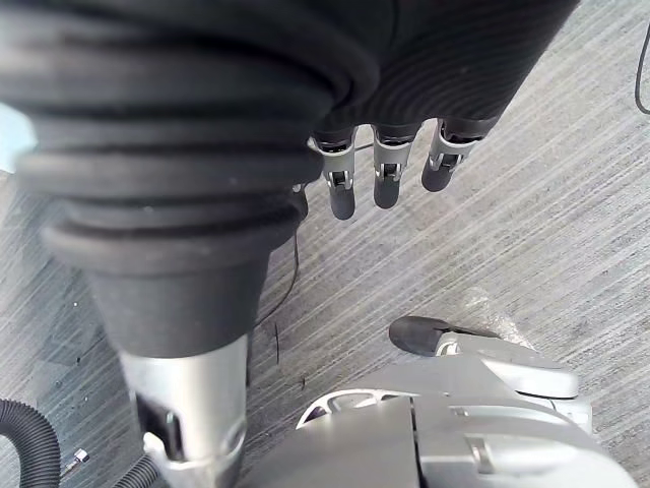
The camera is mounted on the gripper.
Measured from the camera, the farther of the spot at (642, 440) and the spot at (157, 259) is the spot at (642, 440).
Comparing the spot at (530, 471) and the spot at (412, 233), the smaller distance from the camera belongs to the spot at (530, 471).
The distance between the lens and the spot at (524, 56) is 7.1 centimetres.
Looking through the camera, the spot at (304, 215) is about 7.8 centimetres away.
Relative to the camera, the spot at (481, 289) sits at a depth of 58.8 centimetres.
